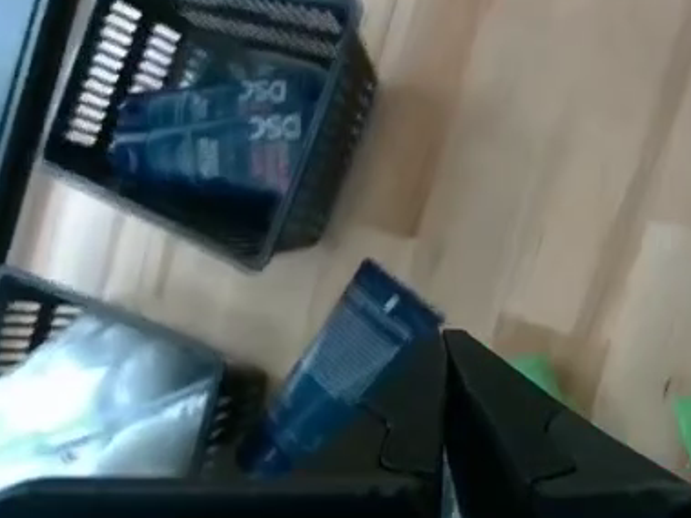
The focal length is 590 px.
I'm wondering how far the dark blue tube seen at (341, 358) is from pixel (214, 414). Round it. about 2 in
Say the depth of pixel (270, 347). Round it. about 11 in
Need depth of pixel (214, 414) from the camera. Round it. about 10 in
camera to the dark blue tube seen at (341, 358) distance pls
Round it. about 10 in
